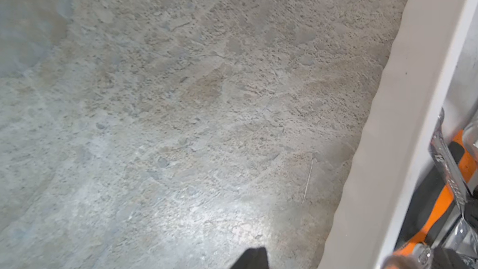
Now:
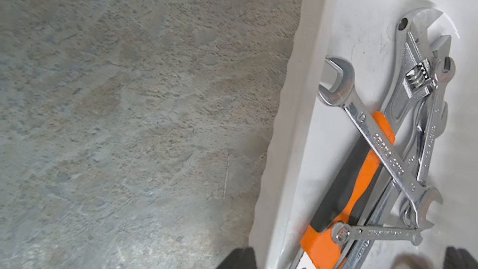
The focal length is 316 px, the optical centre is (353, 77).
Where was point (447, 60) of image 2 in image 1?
out of view
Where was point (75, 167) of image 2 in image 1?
[174, 154]
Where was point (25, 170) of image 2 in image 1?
[131, 152]
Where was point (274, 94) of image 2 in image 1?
[363, 101]
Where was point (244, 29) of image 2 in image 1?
[343, 31]
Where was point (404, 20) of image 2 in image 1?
out of view
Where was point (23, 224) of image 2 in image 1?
[124, 204]
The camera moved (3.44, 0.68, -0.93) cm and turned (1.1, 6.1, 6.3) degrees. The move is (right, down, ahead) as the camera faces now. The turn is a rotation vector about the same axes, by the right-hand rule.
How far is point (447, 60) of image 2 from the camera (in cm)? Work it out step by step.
Match in image 1: out of view, so can't triangulate
Estimated depth: about 22.4 cm
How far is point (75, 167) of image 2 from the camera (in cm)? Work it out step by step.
Match in image 1: (174, 154)
Lens distortion: small, but non-square pixels can throw off triangulation
Estimated depth: about 14.2 cm
